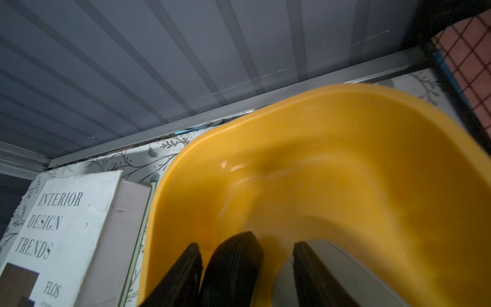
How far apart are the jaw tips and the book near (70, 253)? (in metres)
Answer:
My estimate: 0.180m.
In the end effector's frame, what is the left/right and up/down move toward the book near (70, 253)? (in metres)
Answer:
Move 0.164m left and 0.063m down.
